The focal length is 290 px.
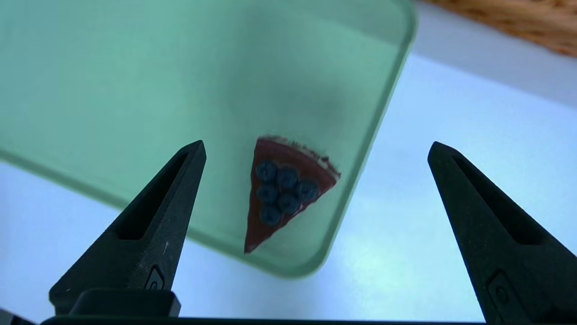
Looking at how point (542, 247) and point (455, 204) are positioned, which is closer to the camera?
point (542, 247)

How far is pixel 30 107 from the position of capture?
0.278m

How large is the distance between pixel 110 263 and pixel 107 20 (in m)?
0.289

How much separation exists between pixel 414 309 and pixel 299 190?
0.526ft

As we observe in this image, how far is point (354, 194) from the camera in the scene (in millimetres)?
262

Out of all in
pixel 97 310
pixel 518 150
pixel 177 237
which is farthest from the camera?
pixel 518 150

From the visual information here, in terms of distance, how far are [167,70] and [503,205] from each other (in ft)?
0.896

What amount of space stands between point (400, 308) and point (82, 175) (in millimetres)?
321

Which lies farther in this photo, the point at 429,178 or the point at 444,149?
the point at 429,178

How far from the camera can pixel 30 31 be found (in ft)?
0.906

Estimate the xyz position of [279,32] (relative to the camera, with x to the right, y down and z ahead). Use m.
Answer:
(-0.010, -0.118, 0.261)

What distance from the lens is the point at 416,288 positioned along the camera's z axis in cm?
26.1

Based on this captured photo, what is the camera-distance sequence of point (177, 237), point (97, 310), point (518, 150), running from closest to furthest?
point (97, 310) < point (177, 237) < point (518, 150)

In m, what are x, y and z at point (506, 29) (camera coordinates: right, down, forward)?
(0.181, -0.113, 0.242)

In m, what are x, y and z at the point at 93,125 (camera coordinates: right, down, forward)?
(-0.187, -0.037, 0.275)

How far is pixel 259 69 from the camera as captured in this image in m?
0.263

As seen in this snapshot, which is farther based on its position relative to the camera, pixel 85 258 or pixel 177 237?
pixel 177 237

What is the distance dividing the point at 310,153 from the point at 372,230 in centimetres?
9.0

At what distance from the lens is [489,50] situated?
0.826 feet

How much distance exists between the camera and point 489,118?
254 millimetres

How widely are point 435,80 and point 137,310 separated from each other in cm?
27.3

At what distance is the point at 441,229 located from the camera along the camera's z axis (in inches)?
10.17

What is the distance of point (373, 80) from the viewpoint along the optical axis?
0.843ft
